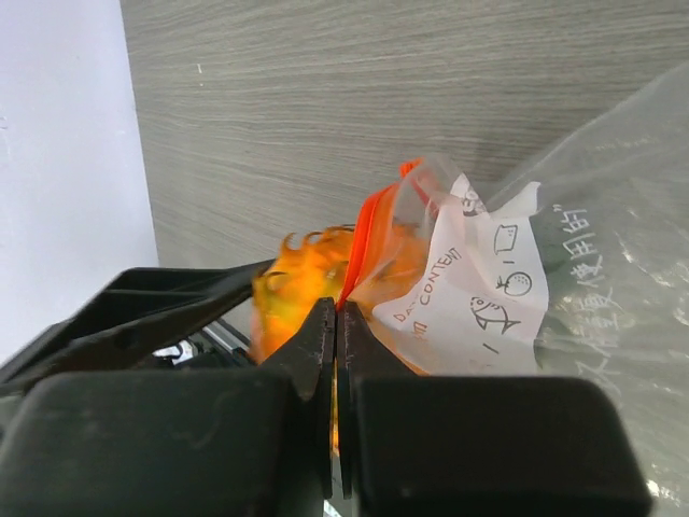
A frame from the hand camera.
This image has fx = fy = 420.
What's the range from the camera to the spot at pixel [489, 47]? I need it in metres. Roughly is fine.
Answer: around 0.24 m
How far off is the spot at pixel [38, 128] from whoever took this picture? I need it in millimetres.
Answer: around 646 mm
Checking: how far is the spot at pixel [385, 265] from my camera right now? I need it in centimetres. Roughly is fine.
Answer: around 16 cm
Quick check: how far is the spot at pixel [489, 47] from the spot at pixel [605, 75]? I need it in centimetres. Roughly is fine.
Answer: around 7 cm
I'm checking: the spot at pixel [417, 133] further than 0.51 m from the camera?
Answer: no
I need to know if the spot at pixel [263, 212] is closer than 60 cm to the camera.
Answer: yes
